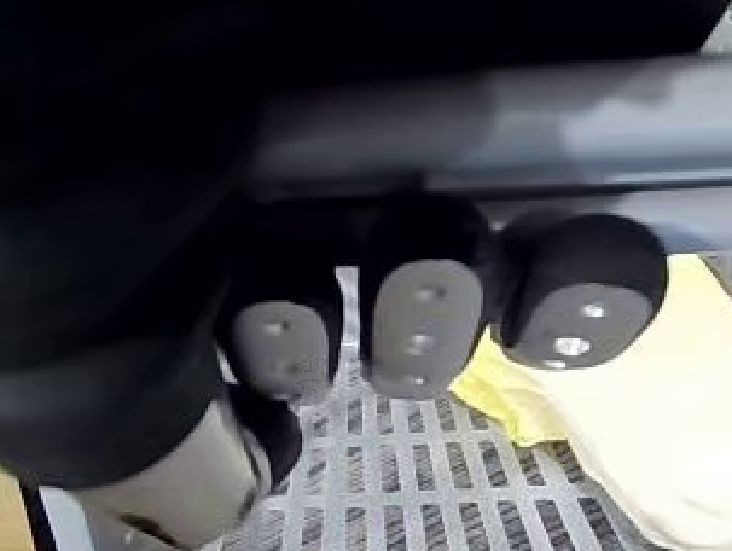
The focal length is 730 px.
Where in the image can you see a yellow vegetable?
(684, 419)

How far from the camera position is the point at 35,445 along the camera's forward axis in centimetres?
6.6

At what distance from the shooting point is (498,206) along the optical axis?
0.292 ft

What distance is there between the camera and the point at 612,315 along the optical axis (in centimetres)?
8.8

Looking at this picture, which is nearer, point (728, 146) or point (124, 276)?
point (124, 276)

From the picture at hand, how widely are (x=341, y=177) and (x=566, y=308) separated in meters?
0.029

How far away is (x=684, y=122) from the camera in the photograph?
0.084m

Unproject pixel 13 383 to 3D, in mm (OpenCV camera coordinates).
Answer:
(-31, 9, 60)

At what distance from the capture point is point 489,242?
0.084 meters

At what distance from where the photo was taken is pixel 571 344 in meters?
0.093

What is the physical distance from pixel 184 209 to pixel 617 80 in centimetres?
4.6

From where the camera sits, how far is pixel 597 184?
87 millimetres

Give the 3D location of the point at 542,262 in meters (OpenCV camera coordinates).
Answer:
(0.019, -0.001, 0.085)

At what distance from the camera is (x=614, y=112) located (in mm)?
83

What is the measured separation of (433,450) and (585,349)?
0.256 metres

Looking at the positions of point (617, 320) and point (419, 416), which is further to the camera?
point (419, 416)

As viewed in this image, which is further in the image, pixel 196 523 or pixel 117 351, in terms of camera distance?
pixel 196 523

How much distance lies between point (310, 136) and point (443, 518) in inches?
10.37
